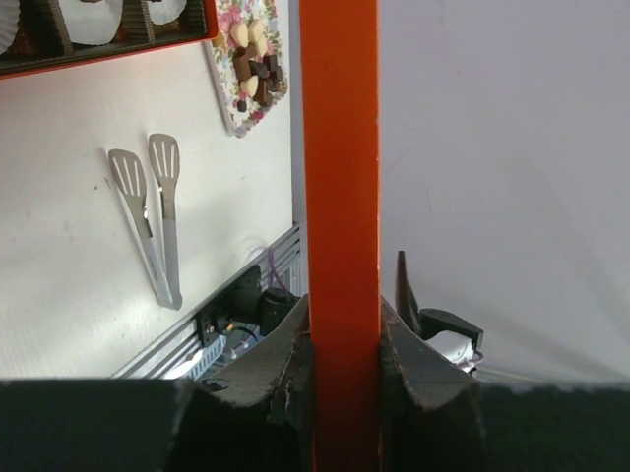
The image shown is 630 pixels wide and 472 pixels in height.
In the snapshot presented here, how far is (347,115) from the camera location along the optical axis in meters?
0.093

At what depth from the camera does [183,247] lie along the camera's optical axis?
64.2cm

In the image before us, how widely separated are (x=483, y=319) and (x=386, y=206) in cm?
35.1

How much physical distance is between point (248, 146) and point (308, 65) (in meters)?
0.697

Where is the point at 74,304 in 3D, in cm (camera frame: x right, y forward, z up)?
(-25.9, 48.2, -7.4)

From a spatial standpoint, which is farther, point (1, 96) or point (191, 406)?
point (1, 96)

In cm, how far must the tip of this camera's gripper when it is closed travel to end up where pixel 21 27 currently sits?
38.5

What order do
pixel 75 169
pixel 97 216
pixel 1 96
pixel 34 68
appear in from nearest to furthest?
pixel 34 68, pixel 1 96, pixel 75 169, pixel 97 216

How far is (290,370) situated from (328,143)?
1.89 inches

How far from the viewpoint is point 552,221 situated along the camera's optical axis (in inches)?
32.69

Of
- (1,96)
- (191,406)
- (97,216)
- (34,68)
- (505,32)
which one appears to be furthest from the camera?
(505,32)

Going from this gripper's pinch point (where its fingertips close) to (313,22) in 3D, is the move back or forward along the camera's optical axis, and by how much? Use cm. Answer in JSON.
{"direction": "back", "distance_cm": 6.0}

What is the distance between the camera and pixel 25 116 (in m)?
0.404

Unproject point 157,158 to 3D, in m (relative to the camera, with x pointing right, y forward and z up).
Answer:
(-0.197, 0.557, 0.097)

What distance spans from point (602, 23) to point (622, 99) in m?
0.136

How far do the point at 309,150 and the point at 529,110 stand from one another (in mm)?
821

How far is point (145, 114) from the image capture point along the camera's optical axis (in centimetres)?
53.4

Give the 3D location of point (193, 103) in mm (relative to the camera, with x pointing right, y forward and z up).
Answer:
(-168, 612, 184)

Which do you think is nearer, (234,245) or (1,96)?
(1,96)

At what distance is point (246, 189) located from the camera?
0.786 metres

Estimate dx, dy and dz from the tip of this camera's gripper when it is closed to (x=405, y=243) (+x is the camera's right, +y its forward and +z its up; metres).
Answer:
(0.197, 0.823, 0.003)

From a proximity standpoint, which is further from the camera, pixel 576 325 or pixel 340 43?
pixel 576 325

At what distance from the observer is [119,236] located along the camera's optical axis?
1.732 feet

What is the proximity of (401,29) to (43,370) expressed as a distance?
77.8cm

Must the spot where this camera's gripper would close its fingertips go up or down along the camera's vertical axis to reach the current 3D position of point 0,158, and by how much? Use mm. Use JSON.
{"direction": "up", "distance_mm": 87}

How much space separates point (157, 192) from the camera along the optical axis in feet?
1.885

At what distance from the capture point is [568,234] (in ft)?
2.713
